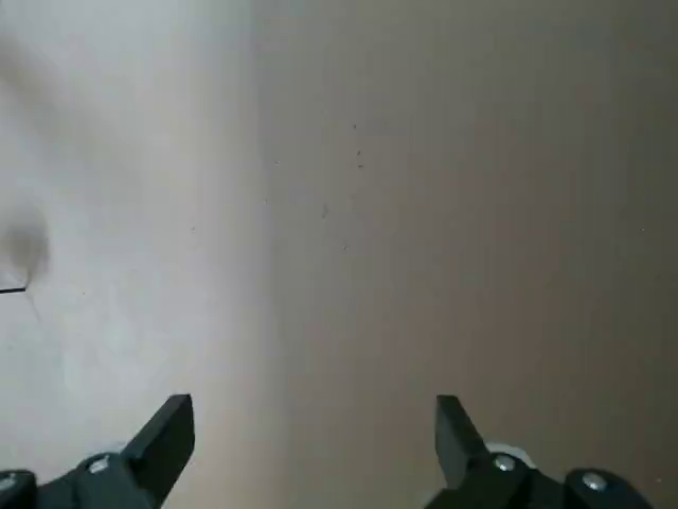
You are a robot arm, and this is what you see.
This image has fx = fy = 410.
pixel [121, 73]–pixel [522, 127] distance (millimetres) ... 570
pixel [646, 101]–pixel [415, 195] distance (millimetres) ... 337
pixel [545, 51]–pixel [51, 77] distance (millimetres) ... 693
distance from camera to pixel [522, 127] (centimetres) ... 57
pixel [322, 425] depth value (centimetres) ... 62
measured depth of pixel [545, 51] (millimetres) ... 554
